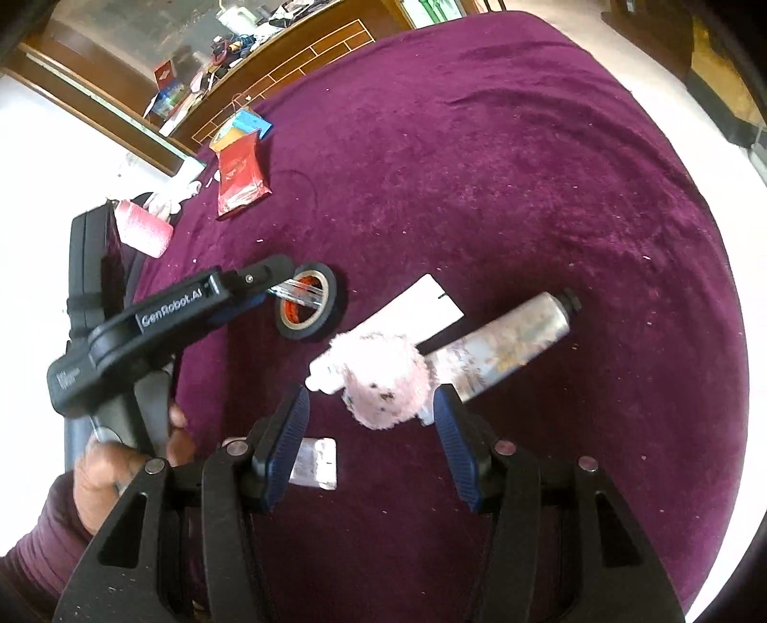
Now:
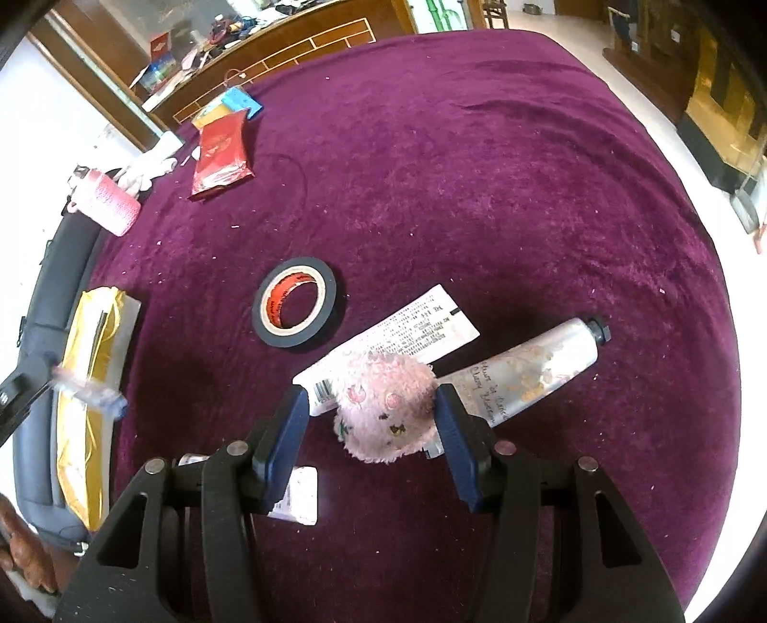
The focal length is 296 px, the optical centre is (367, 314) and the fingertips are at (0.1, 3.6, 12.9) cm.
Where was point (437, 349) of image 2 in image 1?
[425, 331]
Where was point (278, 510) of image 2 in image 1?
[302, 478]
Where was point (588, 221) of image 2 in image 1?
[567, 198]
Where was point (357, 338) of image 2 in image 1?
[360, 326]
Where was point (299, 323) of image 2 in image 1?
[310, 318]
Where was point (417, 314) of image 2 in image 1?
[408, 302]
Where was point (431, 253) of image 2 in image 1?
[421, 246]
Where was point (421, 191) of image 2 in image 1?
[412, 191]
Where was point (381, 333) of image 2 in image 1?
[379, 320]
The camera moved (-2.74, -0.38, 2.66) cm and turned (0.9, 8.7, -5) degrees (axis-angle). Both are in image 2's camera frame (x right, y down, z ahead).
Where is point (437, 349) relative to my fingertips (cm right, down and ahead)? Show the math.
Match in image 1: (425, 331)
Lens distortion: small
Corrected for the turn = (425, 331) rotated by (-0.9, -8.7, 5) degrees = (378, 338)
Parallax in x = 378 - 437 = -59 px
Pixels from centre = 378 - 367 = 11 px
Depth = (focal length * move right - pixels from centre * move ahead) / parallax = (296 * (-2.74) - 11 * 2.66) / (-59) = (-811.04 - 29.26) / (-59) = -840.3 / (-59) = 14.2 cm
Right of the camera = (x - centre x) * depth / focal length = (437 - 367) * 14.2 / 296 = 3.4 cm
Down from the camera = (y - centre y) * depth / focal length = (349 - 314) * 14.2 / 296 = 1.7 cm
From the fingertips = (right, down, depth) - fingertips = (3.4, 1.7, 14.2) - (0.1, 3.6, 12.9) = (3.3, -1.9, 1.3) cm
Would closing now pinch that exact spot? no
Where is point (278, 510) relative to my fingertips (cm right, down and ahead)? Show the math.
Match in image 1: (302, 478)
Lens distortion: too large to triangulate
Depth ~ 13.8 cm
Right of the camera ~ -5.1 cm
Down from the camera ~ 11.3 cm
From the fingertips = (right, down, depth) - fingertips = (-5.1, 11.3, 13.8) - (0.1, 3.6, 12.9) = (-5.2, 7.7, 0.9) cm
Would closing now pinch that exact spot? no
